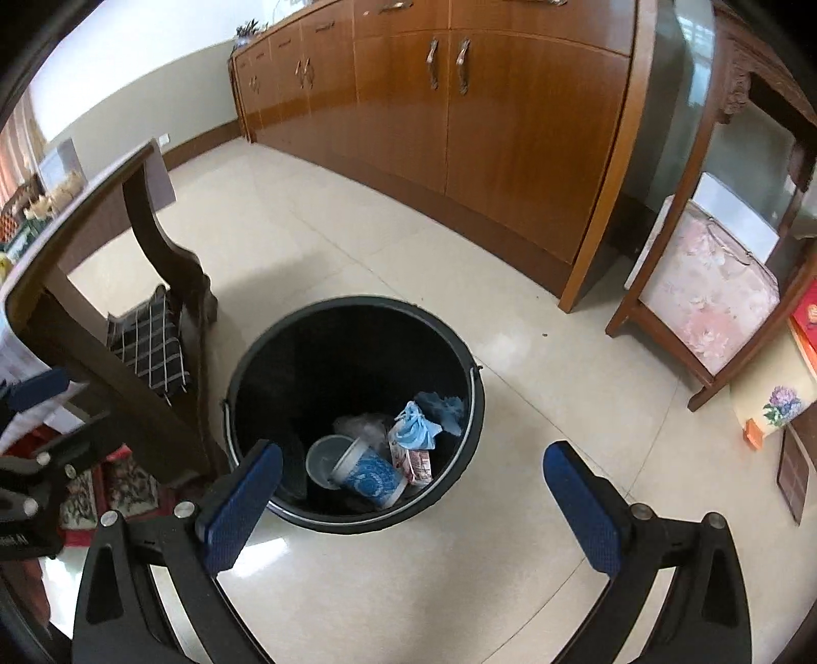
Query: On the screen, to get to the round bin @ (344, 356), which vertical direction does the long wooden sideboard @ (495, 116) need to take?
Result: Down
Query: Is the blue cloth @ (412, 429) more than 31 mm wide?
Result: Yes
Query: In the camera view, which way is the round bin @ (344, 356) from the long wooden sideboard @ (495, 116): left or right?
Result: Left
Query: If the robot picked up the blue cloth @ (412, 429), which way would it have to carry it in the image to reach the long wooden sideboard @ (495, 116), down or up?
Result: Up
